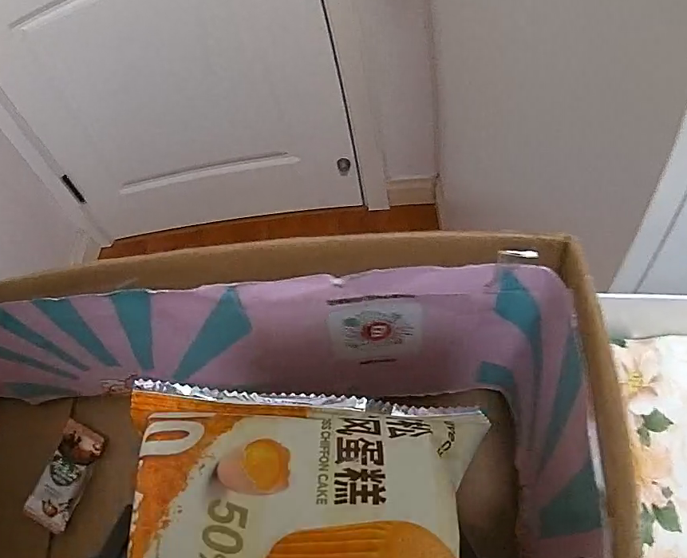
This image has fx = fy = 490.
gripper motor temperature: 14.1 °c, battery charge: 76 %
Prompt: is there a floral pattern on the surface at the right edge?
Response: yes, it has flowers and green leaves on it.

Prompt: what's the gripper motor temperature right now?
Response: the gripper motor is at 14.1 °c.

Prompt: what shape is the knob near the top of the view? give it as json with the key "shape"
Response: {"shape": "round"}

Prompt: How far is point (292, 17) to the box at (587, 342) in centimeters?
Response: 93.1 centimetres

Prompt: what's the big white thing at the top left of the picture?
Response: a white door

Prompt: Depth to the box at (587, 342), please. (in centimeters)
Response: 11.3 centimetres

